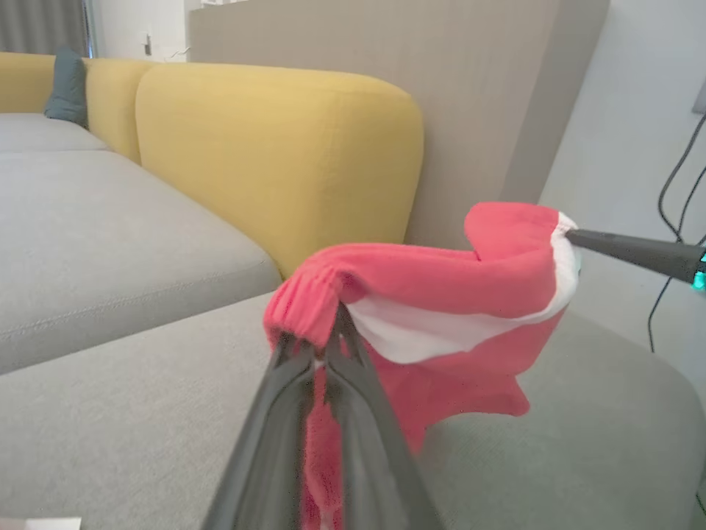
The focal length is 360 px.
Query: Which is nearer to us in this shot, the point at (143, 441) or the point at (258, 154)?
Result: The point at (143, 441) is nearer.
Query: Which is nearer to us in this shot, the point at (108, 252) or the point at (610, 478)?
Result: The point at (610, 478) is nearer.
Query: Which is nearer to us in this shot, the point at (407, 101) or the point at (146, 366)?
Result: The point at (146, 366) is nearer.
Query: How far off is the point at (692, 35) from whoever took this picture?
Result: It's 0.710 m away.
Query: Say how far the point at (610, 478) is from the point at (692, 35).
Result: That's roughly 0.835 m.
